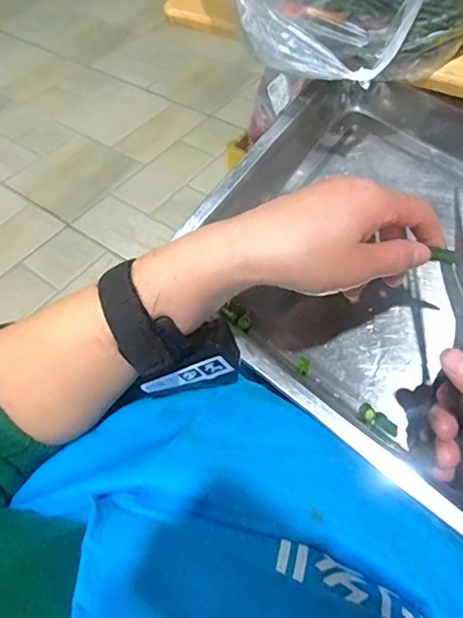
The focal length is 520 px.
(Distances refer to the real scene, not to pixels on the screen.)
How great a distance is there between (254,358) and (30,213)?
1.13 metres

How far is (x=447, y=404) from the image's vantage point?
34.2 cm

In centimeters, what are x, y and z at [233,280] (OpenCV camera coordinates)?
(0.1, -1.6, 28.8)

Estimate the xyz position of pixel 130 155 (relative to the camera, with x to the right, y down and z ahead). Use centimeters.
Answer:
(-29.0, -43.8, 143.5)

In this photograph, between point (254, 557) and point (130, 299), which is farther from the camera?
point (130, 299)

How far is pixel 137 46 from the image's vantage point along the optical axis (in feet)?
6.04

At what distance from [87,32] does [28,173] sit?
0.83m

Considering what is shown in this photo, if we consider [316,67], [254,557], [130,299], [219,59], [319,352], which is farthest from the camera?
[219,59]

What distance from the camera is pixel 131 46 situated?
6.030ft

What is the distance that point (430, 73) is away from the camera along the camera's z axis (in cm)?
40.2

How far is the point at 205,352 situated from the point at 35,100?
4.987 feet

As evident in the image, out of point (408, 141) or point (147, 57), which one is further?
point (147, 57)

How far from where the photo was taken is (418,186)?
0.46 meters

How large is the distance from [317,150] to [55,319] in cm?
30.1

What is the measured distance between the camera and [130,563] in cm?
20.2

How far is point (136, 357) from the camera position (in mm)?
309

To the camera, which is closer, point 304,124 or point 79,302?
point 79,302

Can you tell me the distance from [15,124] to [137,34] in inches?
27.05

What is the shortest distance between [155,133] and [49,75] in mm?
468

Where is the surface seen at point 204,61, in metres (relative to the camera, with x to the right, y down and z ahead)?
(-0.097, -0.888, 1.754)

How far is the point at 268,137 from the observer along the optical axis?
0.45 metres

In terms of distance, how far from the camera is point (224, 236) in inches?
11.28

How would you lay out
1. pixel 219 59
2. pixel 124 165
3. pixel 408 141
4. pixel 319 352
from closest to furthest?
pixel 319 352, pixel 408 141, pixel 124 165, pixel 219 59
